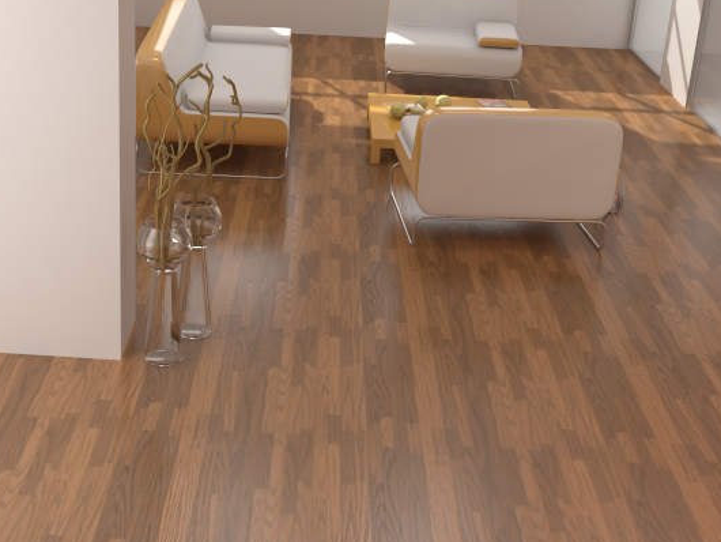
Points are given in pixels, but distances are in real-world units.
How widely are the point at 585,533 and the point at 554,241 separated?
2.41 metres

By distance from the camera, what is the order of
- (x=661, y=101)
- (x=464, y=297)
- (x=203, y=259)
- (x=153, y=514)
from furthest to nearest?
(x=661, y=101) → (x=464, y=297) → (x=203, y=259) → (x=153, y=514)

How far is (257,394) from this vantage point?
169 inches

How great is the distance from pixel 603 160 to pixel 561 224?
1.99 ft

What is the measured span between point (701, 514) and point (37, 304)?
7.75 ft

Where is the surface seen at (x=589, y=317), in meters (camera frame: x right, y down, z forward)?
(0.94, 0.19, 5.10)

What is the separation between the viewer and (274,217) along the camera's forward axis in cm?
594

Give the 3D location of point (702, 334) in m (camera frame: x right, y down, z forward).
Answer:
(1.37, 0.25, 5.03)

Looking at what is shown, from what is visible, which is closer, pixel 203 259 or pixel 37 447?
pixel 37 447

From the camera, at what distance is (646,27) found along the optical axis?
9.53 m

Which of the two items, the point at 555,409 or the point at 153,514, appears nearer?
the point at 153,514

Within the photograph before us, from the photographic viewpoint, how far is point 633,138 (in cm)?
763

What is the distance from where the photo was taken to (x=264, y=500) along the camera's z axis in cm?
368

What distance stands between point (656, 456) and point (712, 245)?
213 cm

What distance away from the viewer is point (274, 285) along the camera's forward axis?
517cm

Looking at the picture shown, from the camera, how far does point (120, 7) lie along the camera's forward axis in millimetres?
3970

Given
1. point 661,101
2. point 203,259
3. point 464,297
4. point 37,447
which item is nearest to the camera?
point 37,447

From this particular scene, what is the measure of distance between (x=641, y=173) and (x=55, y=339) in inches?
150

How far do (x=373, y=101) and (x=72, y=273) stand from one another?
3.54 meters

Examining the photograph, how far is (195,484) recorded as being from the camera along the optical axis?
373 centimetres

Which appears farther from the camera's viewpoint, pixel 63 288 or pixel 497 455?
pixel 63 288

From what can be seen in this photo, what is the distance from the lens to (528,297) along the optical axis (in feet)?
17.2

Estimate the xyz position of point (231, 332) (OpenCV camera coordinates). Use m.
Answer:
(-0.51, 0.24, 4.72)
